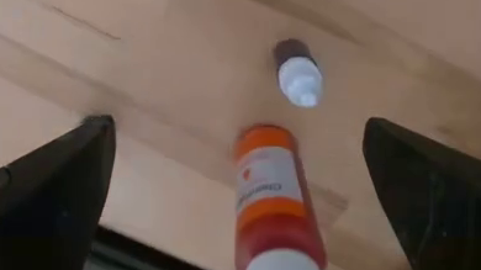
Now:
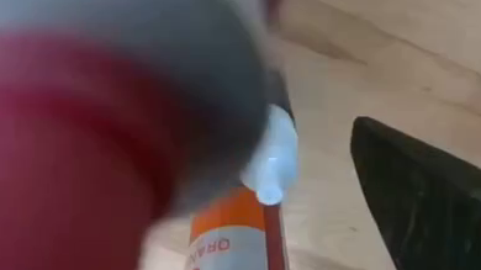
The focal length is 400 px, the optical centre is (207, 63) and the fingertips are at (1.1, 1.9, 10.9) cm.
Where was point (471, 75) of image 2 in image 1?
[425, 54]
